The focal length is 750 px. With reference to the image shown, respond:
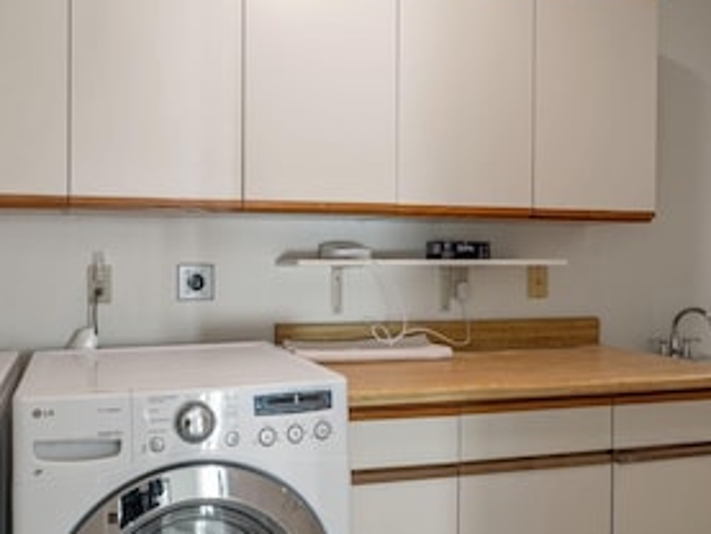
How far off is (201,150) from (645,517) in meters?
1.61

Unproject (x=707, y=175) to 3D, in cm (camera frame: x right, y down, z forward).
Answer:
(138, -36, 317)

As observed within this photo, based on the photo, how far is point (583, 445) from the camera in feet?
6.95

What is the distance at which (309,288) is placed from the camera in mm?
2521

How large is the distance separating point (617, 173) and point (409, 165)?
0.75 m

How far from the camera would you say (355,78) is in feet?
7.33

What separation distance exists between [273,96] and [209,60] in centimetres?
20

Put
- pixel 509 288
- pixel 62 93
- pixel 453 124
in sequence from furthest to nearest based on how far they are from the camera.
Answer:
pixel 509 288
pixel 453 124
pixel 62 93

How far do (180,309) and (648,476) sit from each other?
4.75 feet

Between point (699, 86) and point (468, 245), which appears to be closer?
point (468, 245)

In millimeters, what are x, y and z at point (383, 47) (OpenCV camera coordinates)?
(73, -649, 2266)

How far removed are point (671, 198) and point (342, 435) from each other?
6.72 ft

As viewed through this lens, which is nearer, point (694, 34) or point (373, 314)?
point (373, 314)

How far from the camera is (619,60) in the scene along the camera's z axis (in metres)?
2.58

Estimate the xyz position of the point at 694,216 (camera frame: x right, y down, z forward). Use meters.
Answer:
(1.32, -0.20, 3.15)

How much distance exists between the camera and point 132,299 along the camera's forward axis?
7.50 feet

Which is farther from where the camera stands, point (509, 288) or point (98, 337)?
point (509, 288)

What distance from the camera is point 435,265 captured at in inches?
100

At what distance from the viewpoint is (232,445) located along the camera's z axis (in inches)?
59.4

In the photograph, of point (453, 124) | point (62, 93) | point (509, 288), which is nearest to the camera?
point (62, 93)

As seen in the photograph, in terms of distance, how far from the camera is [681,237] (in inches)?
123

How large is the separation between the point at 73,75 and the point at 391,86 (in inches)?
36.0

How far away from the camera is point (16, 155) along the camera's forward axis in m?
1.87
